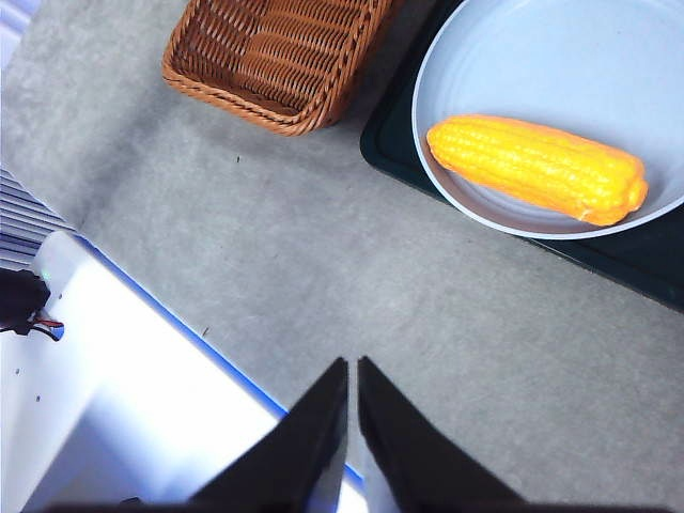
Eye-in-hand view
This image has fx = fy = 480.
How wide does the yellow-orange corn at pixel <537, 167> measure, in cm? 4.5 centimetres
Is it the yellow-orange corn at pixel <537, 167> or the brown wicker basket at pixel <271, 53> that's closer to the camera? the yellow-orange corn
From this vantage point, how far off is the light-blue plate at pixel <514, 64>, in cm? 34.0 centimetres
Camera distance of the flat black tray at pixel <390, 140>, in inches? 14.6 inches
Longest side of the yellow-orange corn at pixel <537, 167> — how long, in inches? 5.3 inches
